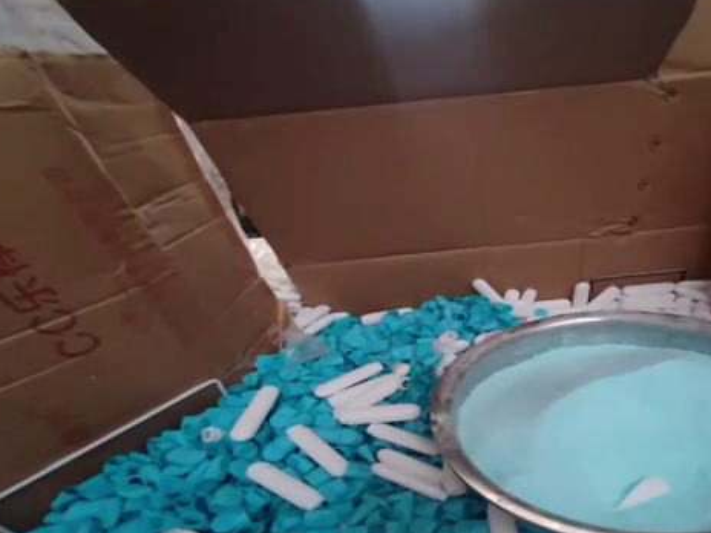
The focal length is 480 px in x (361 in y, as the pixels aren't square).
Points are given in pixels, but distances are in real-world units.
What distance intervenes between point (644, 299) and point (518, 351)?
280mm

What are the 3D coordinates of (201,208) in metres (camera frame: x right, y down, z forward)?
(-0.167, -0.080, 0.648)

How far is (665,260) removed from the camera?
66.7 centimetres

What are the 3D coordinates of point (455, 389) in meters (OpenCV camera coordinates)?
(0.103, 0.170, 0.477)

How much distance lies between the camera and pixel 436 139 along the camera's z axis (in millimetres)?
575

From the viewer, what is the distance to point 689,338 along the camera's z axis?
0.48 metres

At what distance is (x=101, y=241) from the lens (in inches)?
20.17

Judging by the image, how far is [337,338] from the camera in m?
0.69

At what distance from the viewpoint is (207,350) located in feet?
1.93

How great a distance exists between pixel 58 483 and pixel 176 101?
1371mm

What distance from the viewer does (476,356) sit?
1.689 ft

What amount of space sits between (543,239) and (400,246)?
0.20m

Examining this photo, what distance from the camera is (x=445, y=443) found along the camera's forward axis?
1.249 feet

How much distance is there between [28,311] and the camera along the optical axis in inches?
18.34

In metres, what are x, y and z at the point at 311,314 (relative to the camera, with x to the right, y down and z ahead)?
(-0.061, 0.103, 0.774)
